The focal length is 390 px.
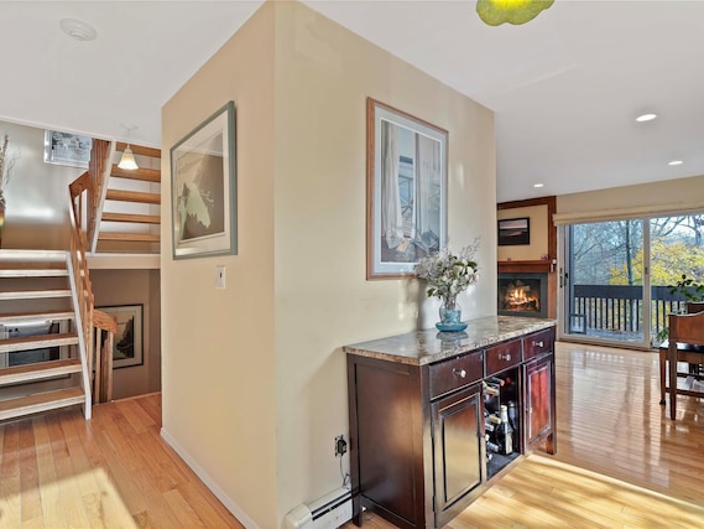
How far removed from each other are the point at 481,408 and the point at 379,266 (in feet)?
2.82

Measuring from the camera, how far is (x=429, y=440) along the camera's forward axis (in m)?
1.59

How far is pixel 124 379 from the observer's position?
5535 millimetres

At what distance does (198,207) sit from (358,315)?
114 cm

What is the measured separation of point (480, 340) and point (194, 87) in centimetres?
216

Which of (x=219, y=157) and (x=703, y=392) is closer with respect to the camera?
(x=219, y=157)

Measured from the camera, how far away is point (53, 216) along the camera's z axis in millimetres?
4848

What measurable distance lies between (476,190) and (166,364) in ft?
8.22

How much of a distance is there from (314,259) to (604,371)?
14.3 feet

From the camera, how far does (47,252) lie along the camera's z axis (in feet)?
13.8

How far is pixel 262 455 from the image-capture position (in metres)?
1.71

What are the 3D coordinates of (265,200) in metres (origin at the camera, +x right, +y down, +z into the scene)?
(-0.38, -0.28, 1.68)

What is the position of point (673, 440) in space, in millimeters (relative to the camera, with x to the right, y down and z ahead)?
(2233, 1221, 2702)

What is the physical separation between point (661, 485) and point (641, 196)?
475 cm

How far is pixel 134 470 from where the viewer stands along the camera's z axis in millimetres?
2294

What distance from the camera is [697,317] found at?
2977mm

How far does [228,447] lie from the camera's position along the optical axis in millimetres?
1972

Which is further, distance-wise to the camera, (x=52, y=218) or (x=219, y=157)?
(x=52, y=218)

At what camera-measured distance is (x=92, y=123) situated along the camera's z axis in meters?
3.00

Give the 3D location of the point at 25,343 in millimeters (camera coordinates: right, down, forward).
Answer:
(-2743, 666, 3221)

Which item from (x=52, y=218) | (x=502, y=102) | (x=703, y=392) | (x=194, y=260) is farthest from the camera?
(x=52, y=218)

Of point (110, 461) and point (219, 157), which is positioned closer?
point (219, 157)

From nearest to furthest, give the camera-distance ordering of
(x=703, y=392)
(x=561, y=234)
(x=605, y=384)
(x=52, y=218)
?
(x=703, y=392)
(x=605, y=384)
(x=52, y=218)
(x=561, y=234)
